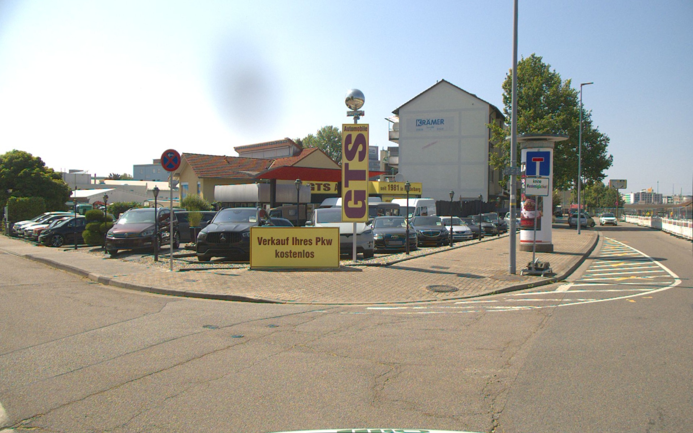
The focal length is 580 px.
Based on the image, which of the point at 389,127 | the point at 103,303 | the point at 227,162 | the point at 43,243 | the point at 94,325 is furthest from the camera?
the point at 389,127

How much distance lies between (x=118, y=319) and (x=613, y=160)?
192ft

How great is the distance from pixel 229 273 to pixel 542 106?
179ft

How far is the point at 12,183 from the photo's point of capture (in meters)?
45.6

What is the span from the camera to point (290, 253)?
15.5 meters

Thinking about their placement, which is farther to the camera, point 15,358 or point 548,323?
point 548,323

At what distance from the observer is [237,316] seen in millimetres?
9322

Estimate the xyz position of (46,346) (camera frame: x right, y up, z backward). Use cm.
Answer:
(-367, -153, -699)

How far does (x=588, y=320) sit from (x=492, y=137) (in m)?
53.4

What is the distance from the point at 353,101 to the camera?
15968 mm

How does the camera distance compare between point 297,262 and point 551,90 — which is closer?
point 297,262

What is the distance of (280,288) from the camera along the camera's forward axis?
1281cm

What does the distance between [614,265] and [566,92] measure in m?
46.1

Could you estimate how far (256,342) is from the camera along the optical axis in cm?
739

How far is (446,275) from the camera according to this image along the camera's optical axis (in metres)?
14.1

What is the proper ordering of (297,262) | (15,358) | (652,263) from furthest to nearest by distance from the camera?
(652,263), (297,262), (15,358)

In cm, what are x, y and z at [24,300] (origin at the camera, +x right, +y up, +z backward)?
(-618, -156, -1101)

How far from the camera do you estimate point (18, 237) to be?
41674 mm

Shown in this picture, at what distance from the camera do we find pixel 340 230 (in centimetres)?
1829

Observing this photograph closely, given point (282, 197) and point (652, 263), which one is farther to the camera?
point (282, 197)

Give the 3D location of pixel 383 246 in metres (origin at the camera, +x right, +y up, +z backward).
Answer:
(1.24, -1.26, -22.97)

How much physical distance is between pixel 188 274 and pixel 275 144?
46.8 m

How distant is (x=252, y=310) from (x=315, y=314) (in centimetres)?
119
